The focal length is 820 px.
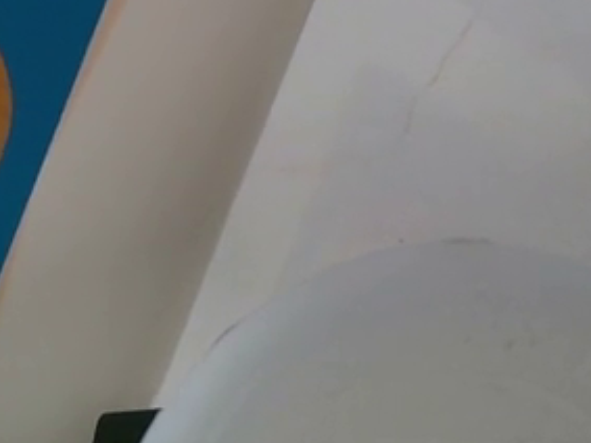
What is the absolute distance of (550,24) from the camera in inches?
17.72

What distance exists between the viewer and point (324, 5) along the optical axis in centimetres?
66.4

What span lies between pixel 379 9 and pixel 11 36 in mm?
278

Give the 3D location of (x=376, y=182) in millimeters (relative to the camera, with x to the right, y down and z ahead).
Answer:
(54, -25, 538)

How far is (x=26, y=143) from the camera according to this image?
26.68 inches

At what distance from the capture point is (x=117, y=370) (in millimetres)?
754

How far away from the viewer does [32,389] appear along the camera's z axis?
722mm

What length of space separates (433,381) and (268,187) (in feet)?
1.955

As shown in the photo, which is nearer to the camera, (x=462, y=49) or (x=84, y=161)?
(x=462, y=49)

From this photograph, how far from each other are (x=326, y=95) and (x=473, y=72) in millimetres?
153

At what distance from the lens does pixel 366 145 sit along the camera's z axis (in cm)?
56.0

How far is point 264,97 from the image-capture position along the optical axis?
76.7cm

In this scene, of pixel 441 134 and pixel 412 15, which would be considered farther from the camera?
pixel 412 15

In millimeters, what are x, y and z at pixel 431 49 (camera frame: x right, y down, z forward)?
(89, -113, 533)

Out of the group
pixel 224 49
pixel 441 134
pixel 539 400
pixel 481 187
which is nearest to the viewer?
pixel 539 400

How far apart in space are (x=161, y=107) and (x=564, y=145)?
1.319 ft

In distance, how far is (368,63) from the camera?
588 mm

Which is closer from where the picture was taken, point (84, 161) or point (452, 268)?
point (452, 268)

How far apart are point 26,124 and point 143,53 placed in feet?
0.355

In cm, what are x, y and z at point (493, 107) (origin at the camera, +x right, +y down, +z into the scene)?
(11.5, -6.7, 46.8)

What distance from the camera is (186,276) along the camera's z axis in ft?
2.515

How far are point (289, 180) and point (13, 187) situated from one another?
21.9 cm

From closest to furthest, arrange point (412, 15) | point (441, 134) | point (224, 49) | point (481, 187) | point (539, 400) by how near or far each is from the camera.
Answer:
point (539, 400), point (481, 187), point (441, 134), point (412, 15), point (224, 49)
